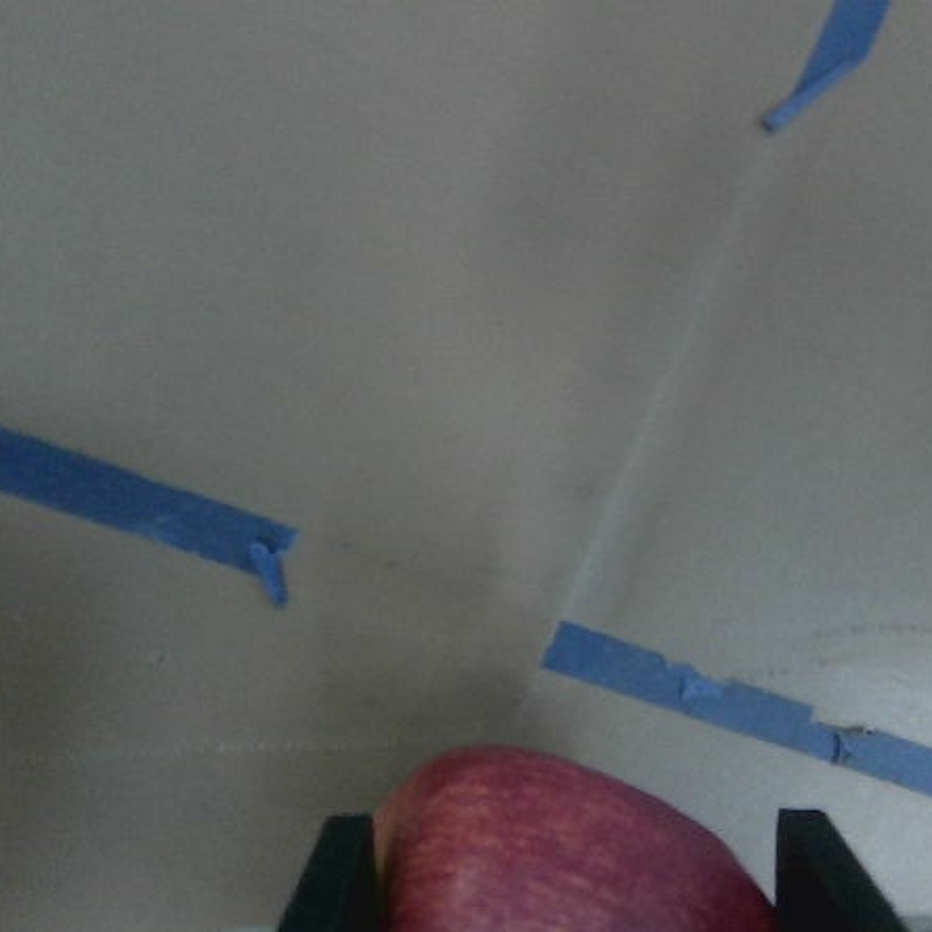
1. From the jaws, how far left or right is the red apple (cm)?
0.6 left
